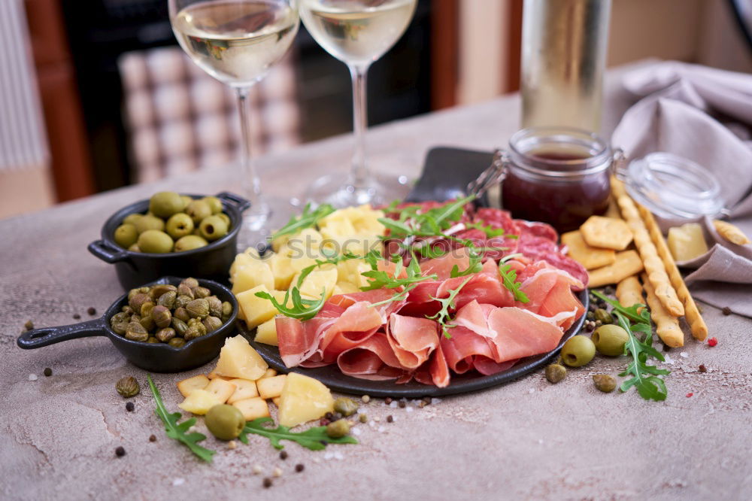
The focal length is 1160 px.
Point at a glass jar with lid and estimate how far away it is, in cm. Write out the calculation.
Location: (556, 175)
Edges: (502, 177), (609, 175)
Span in pixels = sqrt((609 - 502)**2 + (177 - 175)**2) = 107 px
Real span ~ 8.5 cm
Depth = focal length * real span / span in pixels = 1160 * 8.5 / 107 = 92.1 cm
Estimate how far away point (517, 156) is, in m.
0.923
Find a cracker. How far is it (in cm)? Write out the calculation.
Location: (617, 269)
Edges: (587, 284), (639, 258)
Span in pixels = sqrt((639 - 587)**2 + (284 - 258)**2) = 58 px
Real span ~ 4.4 cm
Depth = focal length * real span / span in pixels = 1160 * 4.4 / 58 = 88.0 cm
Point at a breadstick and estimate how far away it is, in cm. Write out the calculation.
Location: (647, 252)
Edges: (614, 178), (677, 315)
Span in pixels = sqrt((677 - 614)**2 + (315 - 178)**2) = 151 px
Real span ~ 11.3 cm
Depth = focal length * real span / span in pixels = 1160 * 11.3 / 151 = 86.8 cm
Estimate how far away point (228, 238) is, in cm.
85.4
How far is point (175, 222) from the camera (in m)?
0.856
